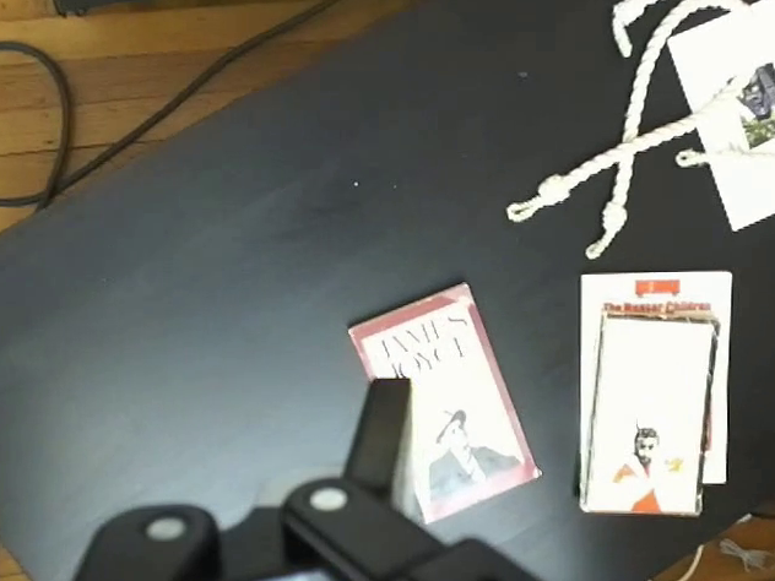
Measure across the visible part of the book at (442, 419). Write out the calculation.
Physical span: about 18.5 cm
Edges: (400, 307), (474, 502)
Span in pixels = sqrt((474 - 400)^2 + (502 - 307)^2) = 209 px
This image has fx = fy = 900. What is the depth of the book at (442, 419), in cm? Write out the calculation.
Depth = focal length * physical span / span in pixels = 900 * 18.5 / 209 = 79.7 cm
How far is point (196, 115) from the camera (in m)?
1.148
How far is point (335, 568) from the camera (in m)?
0.103
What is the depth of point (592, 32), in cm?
76.1
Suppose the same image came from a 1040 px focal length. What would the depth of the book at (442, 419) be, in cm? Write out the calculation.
Depth = focal length * physical span / span in pixels = 1040 * 18.5 / 209 = 92.1 cm
